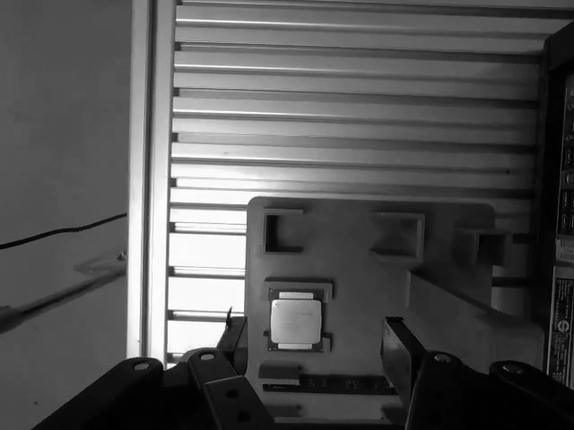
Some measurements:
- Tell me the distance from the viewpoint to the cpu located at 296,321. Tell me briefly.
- 0.296 metres or so.
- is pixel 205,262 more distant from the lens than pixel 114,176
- No.
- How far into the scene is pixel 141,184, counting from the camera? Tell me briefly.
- Depth: 0.312 metres.
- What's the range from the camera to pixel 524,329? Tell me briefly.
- Maybe 0.172 metres.
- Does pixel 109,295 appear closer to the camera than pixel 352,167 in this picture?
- No.
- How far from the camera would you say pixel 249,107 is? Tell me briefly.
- Approximately 0.311 metres.
